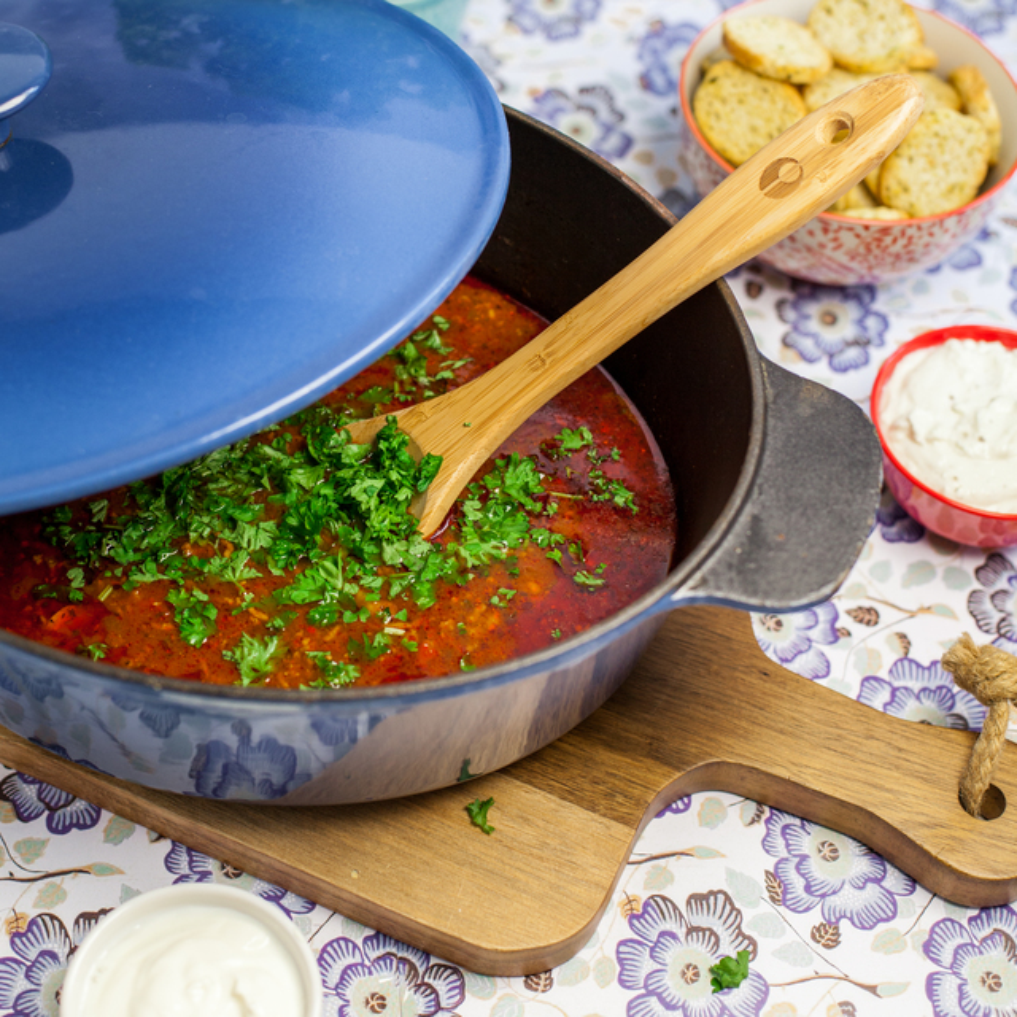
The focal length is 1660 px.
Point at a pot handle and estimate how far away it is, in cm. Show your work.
Position in the image: (796, 504)
Edges: (752, 609), (841, 396)
Size in the image = sqrt((841 - 752)^2 + (609 - 396)^2) = 231 px
Physical size ≈ 6.9 cm
Depth = focal length * physical size / size in the image = 1660 * 6.9 / 231 = 49.6 cm
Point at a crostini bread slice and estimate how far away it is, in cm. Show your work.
Position in the image: (936, 164)
Edges: (892, 207), (979, 123)
Size in the image = sqrt((979 - 892)^2 + (207 - 123)^2) = 121 px
Physical size ≈ 5.0 cm
Depth = focal length * physical size / size in the image = 1660 * 5.0 / 121 = 68.6 cm
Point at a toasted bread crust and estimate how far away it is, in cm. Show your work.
Position in the image: (744, 110)
Edges: (693, 108), (804, 112)
Size in the image = sqrt((804 - 693)^2 + (112 - 108)^2) = 111 px
Physical size ≈ 4.7 cm
Depth = focal length * physical size / size in the image = 1660 * 4.7 / 111 = 70.3 cm
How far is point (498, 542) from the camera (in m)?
0.58
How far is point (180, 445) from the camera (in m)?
0.44
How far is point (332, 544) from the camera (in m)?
0.57
